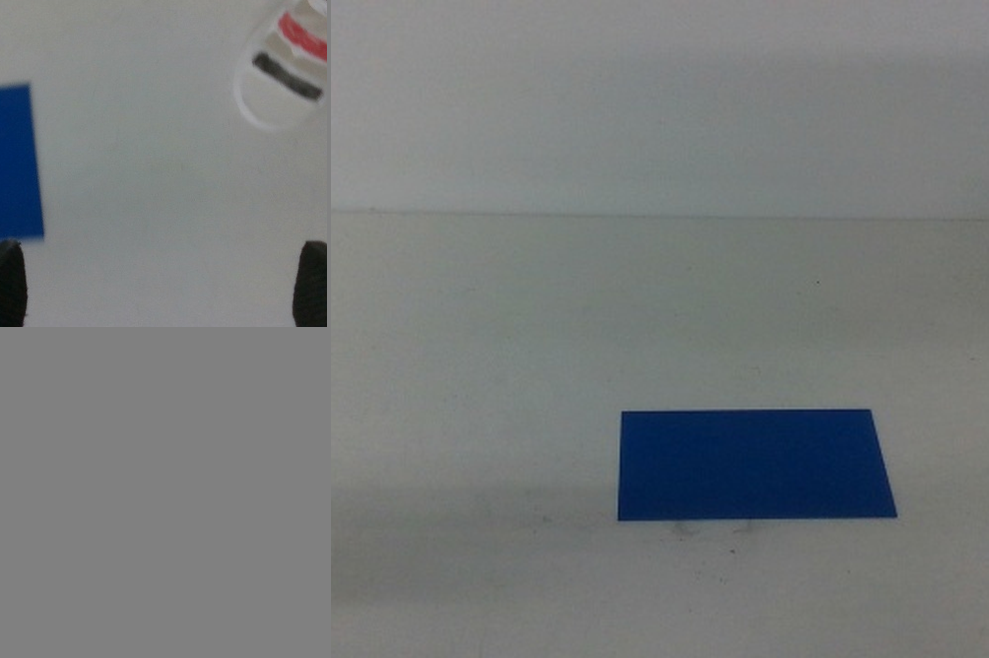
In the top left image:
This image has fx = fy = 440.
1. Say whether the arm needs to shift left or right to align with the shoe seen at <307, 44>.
Right.
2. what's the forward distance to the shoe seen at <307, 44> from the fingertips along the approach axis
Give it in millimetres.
132 millimetres.
